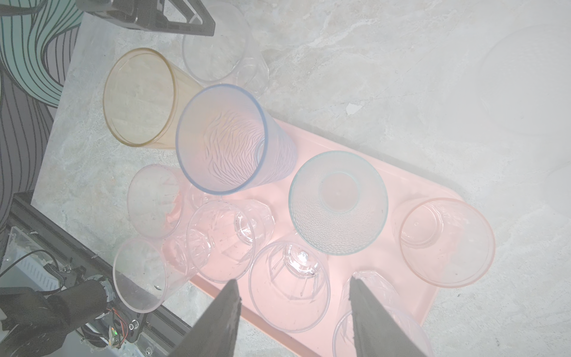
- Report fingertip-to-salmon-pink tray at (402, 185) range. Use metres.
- 0.216m
